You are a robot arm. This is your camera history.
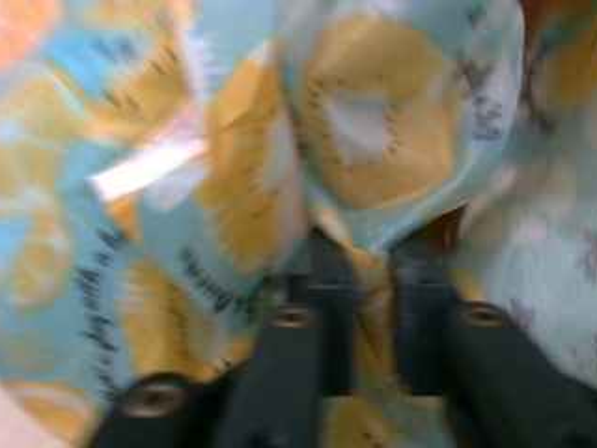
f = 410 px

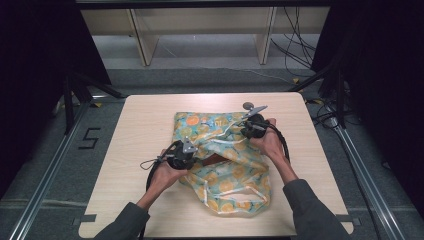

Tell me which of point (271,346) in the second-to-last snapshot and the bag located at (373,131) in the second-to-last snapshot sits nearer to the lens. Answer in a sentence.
The closer one is point (271,346) in the second-to-last snapshot.
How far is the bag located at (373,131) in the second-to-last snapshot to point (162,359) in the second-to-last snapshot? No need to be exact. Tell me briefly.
Close to 3 inches.
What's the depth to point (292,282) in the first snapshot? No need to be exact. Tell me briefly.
Estimated at 4 inches.
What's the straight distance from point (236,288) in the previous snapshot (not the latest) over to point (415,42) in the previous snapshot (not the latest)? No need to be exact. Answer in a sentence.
I'd say 3 inches.
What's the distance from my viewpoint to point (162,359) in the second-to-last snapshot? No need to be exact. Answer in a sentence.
I'd say 4 inches.
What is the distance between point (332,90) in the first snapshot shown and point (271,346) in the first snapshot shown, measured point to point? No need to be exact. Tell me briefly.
~2 inches
